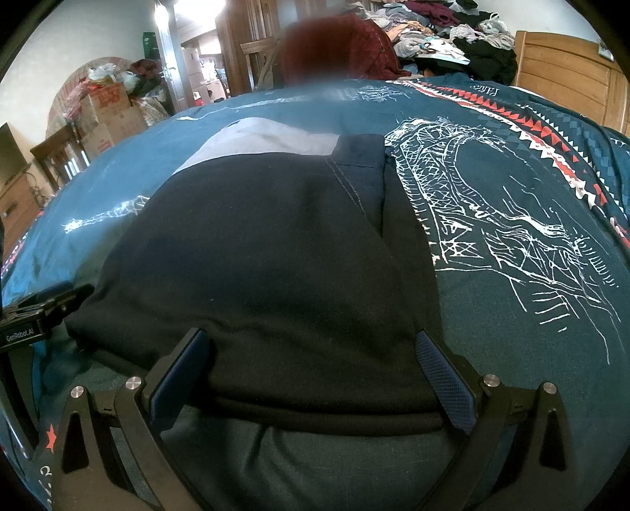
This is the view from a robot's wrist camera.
Query: Does the spot at (263, 203) fall at a range of less than 13in from the camera? Return a boolean.
Result: true
Query: I'd like to know how much farther the spot at (400, 85) is than the spot at (447, 239) from where the camera is.
Result: about 21.4in
Query: distance camera the spot at (358, 120)
Result: about 13.3in
Query: The spot at (266, 125) — depth?
Result: about 11.2in
Query: How far back from the lens is the spot at (134, 360)?
Result: about 4.0in
Query: How far off is the spot at (278, 293) from whoever took this picture?
Result: about 4.5in
